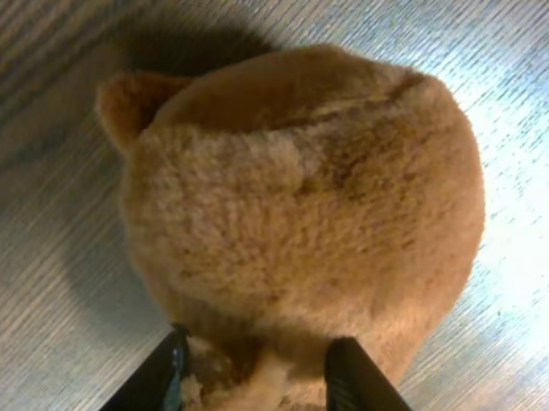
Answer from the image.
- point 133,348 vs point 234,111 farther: Point 133,348
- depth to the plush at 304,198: 87 millimeters
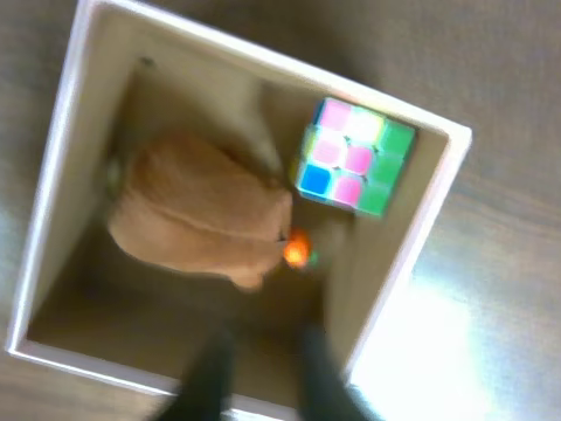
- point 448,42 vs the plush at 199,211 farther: Point 448,42
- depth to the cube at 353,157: 230 millimeters
